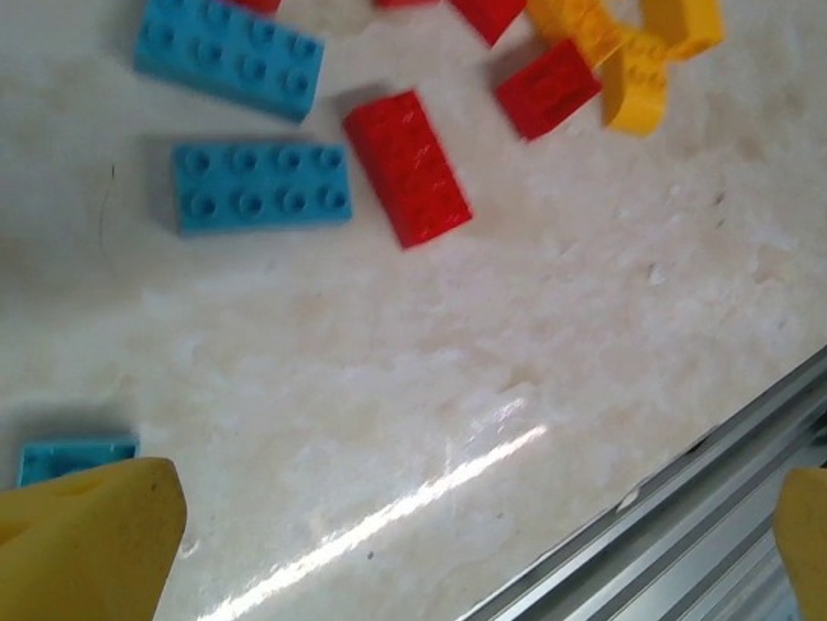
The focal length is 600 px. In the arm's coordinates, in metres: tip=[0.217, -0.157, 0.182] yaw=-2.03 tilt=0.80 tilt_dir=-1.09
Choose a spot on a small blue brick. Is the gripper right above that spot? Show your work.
Small blue brick: pixel (76, 456)
Spot straight below the gripper: (261, 421)
Gap right in the picture: about -0.060 m
Gap up in the picture: about -0.007 m
Picture right, in the arm's axes = (cos(yaw), sin(yaw)) = (cos(-2.03), sin(-2.03)) = (-0.443, -0.896)
Picture up, in the arm's axes = (-sin(yaw), cos(yaw)) = (0.896, -0.443)
Move = gap right * picture right + gap up * picture up = -0.060 * (-0.443, -0.896) + (-0.007) * (0.896, -0.443) = (0.020, 0.057) m
New position = tip + move = (0.217, -0.157) + (0.020, 0.057) = (0.237, -0.100) m
Length of the move = sqrt(0.020^2 + 0.057^2) = 0.060 m
Lined up (within 0.02 m)? 0.060 >= 0.02, so no
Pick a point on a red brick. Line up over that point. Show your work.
Red brick: pixel (407, 167)
Spot straight below the gripper: (261, 421)
Gap right in the picture: about 0.049 m
Gap up in the picture: about 0.106 m
Picture right, in the arm's axes = (cos(yaw), sin(yaw)) = (cos(-2.03), sin(-2.03)) = (-0.443, -0.896)
Picture up, in the arm's axes = (-sin(yaw), cos(yaw)) = (0.896, -0.443)
Move = gap right * picture right + gap up * picture up = 0.049 * (-0.443, -0.896) + 0.106 * (0.896, -0.443) = (0.073, -0.091) m
New position = tip + move = (0.217, -0.157) + (0.073, -0.091) = (0.290, -0.248) m
Length of the move = sqrt(0.073^2 + (-0.091)^2) = 0.117 m
Lined up already (within 0.02 m)? 0.117 >= 0.02, so no
